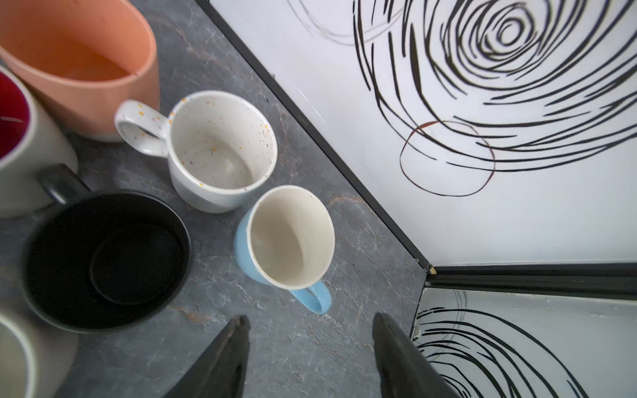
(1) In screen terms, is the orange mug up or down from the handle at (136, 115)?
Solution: Up.
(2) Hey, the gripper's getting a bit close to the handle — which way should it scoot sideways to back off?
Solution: Right.
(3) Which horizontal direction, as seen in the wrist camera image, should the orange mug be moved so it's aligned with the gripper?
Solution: Right.
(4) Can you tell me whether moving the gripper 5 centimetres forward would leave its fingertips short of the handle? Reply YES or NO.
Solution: YES.
